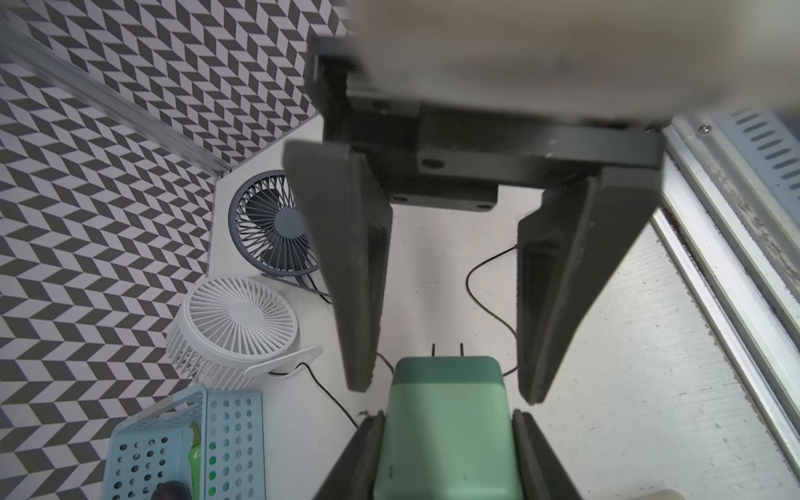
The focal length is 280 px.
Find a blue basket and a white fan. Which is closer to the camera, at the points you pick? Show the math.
Blue basket: at (151, 438), depth ≈ 41.1 cm
White fan: at (231, 334), depth ≈ 32.2 cm
Compare the depths: 32.2 < 41.1
Closer to the camera: white fan
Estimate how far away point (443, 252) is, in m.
0.352
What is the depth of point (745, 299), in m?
0.233
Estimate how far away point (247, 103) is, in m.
0.544
